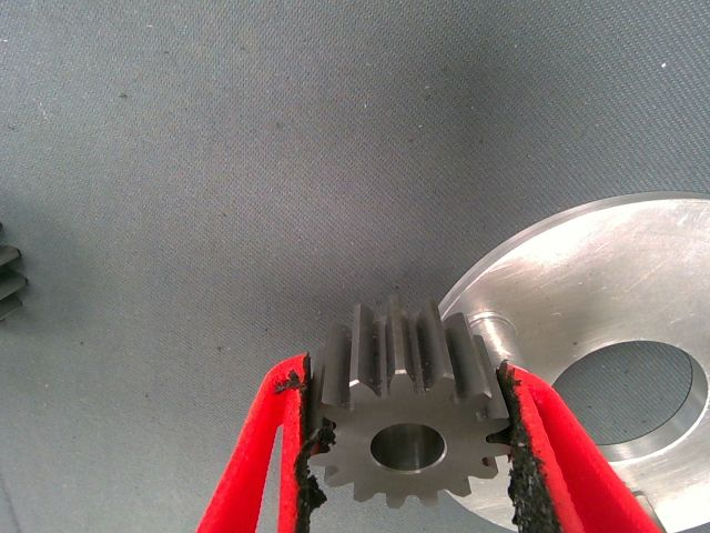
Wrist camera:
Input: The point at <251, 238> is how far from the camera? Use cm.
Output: 13.3
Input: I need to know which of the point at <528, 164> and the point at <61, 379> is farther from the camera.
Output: point at <61, 379>
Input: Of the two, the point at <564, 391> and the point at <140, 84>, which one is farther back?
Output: point at <564, 391>
